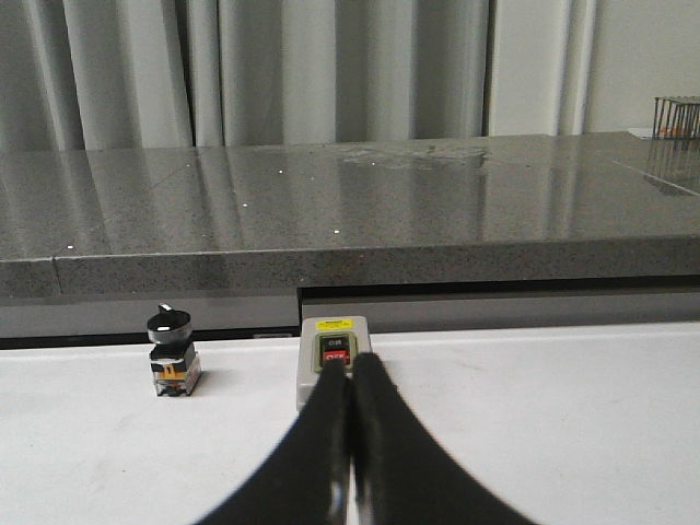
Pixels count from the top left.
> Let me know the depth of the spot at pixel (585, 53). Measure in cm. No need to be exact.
104cm
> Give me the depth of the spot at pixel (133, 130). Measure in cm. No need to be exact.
111cm
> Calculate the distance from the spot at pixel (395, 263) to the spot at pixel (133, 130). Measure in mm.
806mm
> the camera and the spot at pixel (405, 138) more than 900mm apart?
yes
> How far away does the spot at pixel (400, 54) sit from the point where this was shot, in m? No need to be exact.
1.06m
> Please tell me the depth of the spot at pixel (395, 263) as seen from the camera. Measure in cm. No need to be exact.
52cm
